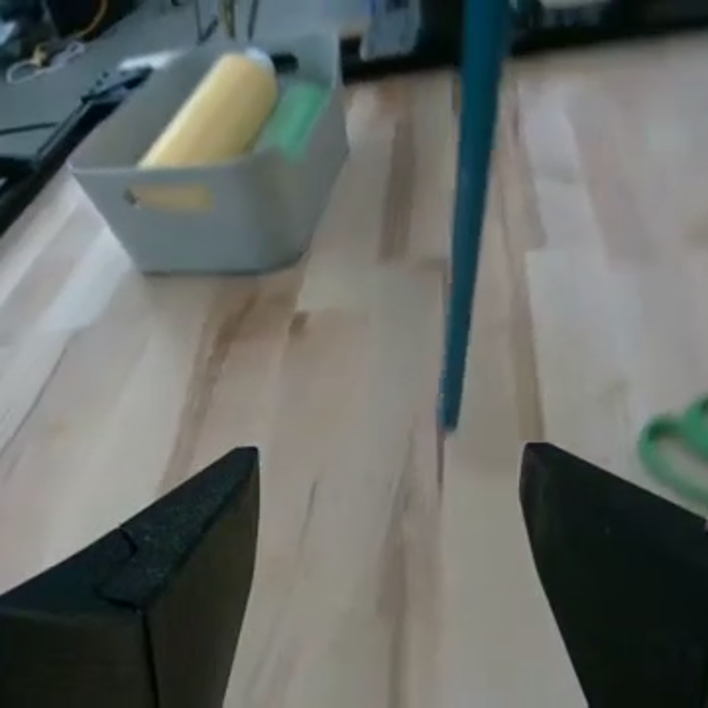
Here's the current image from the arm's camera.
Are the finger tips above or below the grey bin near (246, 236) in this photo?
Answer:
below
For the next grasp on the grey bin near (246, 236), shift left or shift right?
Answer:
left
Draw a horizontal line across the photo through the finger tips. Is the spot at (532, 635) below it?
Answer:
yes
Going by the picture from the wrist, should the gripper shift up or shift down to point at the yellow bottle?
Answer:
up
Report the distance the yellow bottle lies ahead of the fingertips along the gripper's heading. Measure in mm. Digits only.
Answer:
331
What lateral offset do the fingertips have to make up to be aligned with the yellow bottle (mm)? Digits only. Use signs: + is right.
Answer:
-88
